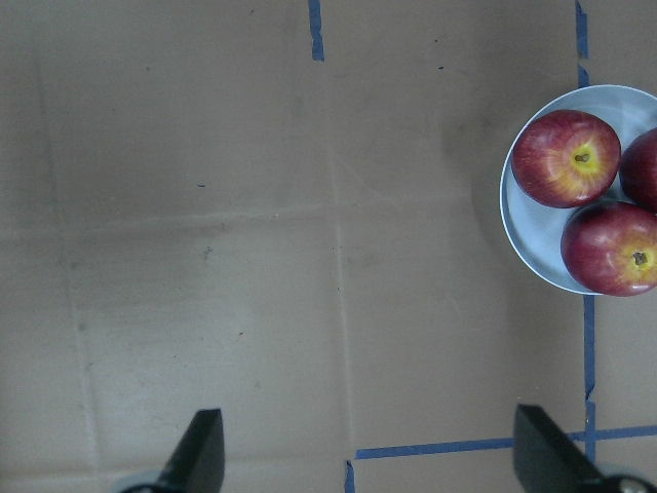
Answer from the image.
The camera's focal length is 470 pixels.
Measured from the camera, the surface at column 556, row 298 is 44.1 cm away.
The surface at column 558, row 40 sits 41.8 cm from the camera.
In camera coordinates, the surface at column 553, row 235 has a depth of 42.3 cm.
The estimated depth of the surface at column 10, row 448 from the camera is 45.4 cm.
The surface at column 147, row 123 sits 42.3 cm from the camera.
